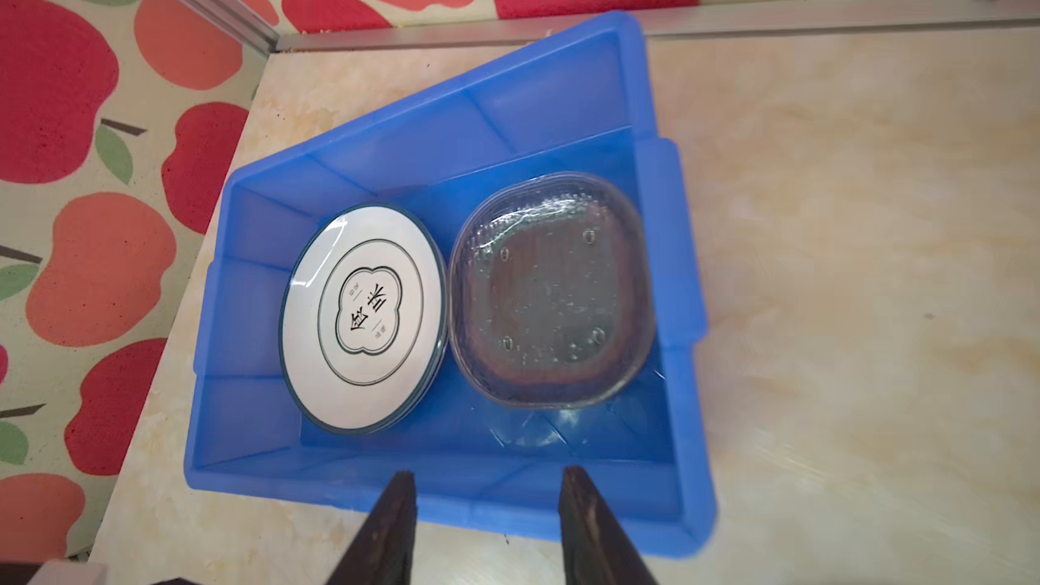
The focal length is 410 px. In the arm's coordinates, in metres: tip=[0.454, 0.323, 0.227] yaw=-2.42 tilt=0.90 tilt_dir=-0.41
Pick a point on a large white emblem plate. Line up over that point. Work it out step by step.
Large white emblem plate: at (362, 318)
Where the gripper would land: (630, 433)
Offset right in the image ≈ -0.219 m
Offset up in the image ≈ 0.085 m
Image right, in the arm's axes = (cos(yaw), sin(yaw)) = (cos(-2.42), sin(-2.42)) = (-0.751, -0.661)
Image up, in the arm's axes = (-sin(yaw), cos(yaw)) = (0.661, -0.751)
Move = offset right × image right + offset up × image up = -0.219 × (-0.751, -0.661) + 0.085 × (0.661, -0.751) = (0.221, 0.081) m
New position = tip + move = (0.454, 0.323) + (0.221, 0.081) = (0.675, 0.404) m
Length of the move = √(0.221² + 0.081²) = 0.235 m
Lined up before the move (within 0.02 m)? 0.235 ≥ 0.02, so no
